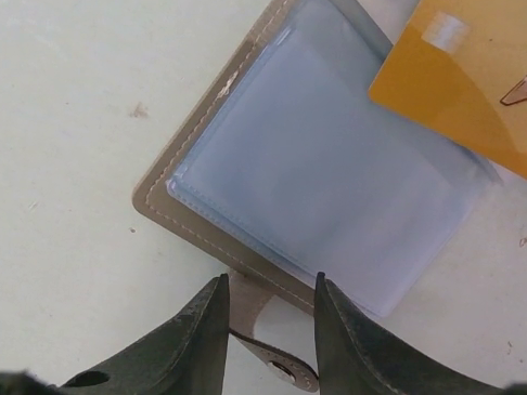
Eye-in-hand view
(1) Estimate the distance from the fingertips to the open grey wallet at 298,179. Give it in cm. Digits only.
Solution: 3.5
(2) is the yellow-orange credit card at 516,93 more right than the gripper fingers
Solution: yes
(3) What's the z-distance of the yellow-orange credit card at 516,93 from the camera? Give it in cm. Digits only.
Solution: 12.4
